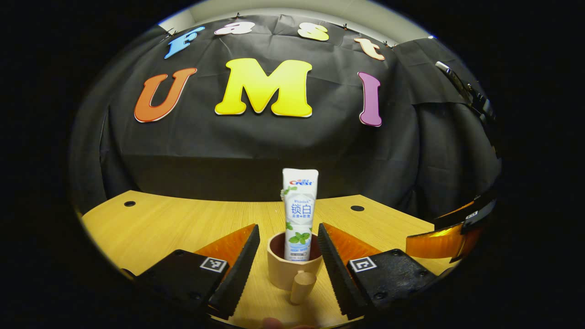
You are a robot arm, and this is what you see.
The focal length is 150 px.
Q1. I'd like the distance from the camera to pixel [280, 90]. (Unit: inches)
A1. 18.2 inches.

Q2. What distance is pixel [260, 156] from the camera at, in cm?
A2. I'd say 47.1 centimeters.

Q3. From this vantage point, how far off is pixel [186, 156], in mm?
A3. Estimated at 396 millimeters.

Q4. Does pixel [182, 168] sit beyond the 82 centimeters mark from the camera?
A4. no

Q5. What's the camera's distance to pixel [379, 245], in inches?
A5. 10.6 inches from the camera.

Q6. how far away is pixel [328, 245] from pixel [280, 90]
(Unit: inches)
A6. Roughly 21.0 inches.

